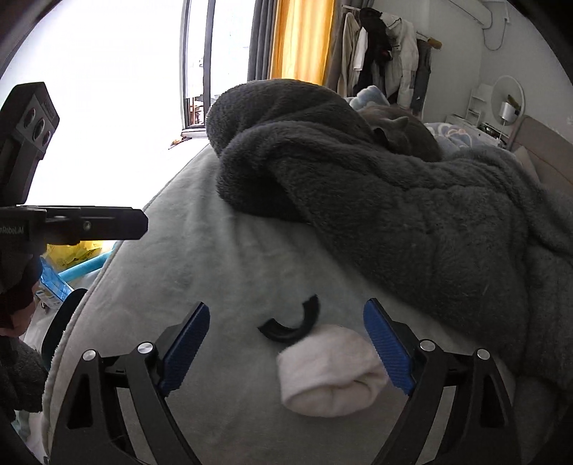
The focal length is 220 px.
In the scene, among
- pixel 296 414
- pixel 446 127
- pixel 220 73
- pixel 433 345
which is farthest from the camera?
pixel 220 73

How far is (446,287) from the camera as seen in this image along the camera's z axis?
6.58 inches

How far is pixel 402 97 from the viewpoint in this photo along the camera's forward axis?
1.361 metres

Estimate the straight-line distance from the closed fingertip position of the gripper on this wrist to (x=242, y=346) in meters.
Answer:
0.060

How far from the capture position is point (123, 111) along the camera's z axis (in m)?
0.985

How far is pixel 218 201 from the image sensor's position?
0.953 ft

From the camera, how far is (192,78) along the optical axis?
5.362 feet

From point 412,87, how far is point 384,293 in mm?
1910

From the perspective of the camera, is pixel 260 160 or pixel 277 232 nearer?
pixel 260 160

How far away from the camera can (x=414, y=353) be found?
0.067 metres

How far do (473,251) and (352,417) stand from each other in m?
0.189

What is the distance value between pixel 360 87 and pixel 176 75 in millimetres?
1688

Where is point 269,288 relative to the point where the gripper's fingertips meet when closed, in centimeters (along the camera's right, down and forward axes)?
(-1.7, 0.7, 7.0)

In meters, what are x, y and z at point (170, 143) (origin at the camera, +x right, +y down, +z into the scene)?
(-1.115, -0.945, 1.749)

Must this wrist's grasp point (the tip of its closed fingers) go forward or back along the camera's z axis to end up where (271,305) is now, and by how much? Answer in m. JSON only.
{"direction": "forward", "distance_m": 0.057}

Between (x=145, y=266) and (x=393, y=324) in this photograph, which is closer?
(x=393, y=324)

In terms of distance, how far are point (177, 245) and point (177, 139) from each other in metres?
2.124

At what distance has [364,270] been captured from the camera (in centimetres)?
21.2

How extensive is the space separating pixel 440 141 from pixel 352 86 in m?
1.223

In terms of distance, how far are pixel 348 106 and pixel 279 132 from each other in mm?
164

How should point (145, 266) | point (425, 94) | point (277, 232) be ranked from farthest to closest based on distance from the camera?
point (425, 94)
point (277, 232)
point (145, 266)

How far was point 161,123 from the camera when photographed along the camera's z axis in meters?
1.522

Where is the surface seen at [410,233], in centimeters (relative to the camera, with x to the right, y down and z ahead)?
(11.9, -0.8, 18.8)

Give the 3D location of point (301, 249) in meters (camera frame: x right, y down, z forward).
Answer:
(0.016, 0.009, 0.246)

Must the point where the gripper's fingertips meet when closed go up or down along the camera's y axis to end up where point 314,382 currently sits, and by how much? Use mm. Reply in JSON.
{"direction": "down", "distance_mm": 44}

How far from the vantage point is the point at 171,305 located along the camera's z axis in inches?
6.50

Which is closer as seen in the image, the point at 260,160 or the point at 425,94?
the point at 260,160
